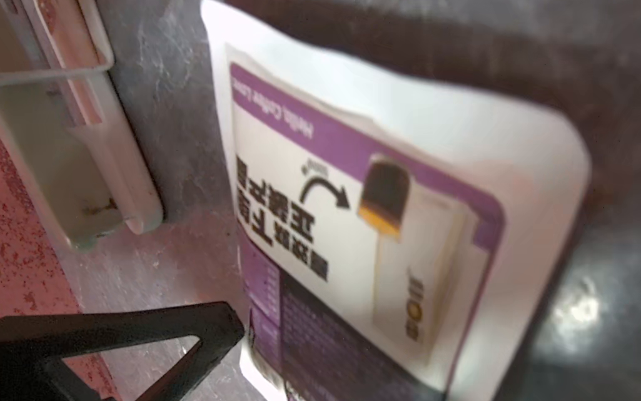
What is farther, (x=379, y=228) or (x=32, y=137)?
(x=32, y=137)

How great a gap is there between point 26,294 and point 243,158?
57.1 centimetres

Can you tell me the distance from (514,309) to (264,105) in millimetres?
68

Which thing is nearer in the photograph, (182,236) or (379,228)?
(379,228)

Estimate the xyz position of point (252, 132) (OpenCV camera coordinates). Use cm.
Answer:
(-1.5, -1.4, 10.8)

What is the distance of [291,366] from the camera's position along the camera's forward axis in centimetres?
12.4

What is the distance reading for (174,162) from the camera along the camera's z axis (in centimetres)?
18.0

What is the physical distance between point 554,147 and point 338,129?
42mm

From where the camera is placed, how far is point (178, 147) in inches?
6.79

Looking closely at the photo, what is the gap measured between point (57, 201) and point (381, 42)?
0.15 meters

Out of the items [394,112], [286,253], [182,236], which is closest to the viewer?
[394,112]

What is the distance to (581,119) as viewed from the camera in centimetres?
5.6

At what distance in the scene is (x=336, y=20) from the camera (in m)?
0.09

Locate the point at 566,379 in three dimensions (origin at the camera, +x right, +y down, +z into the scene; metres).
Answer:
(0.045, 0.030, 0.067)

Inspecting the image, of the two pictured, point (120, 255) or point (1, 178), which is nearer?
point (120, 255)

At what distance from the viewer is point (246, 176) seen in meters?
0.12

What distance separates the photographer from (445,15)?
2.77 inches

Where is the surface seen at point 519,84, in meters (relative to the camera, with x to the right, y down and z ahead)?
(0.031, -0.017, 0.063)

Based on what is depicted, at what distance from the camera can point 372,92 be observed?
80 mm

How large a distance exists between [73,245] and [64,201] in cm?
1.7

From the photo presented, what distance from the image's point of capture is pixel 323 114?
89 mm

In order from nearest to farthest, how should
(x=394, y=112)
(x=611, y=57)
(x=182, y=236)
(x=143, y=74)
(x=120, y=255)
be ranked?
(x=611, y=57), (x=394, y=112), (x=143, y=74), (x=182, y=236), (x=120, y=255)

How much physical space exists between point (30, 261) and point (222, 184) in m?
0.53
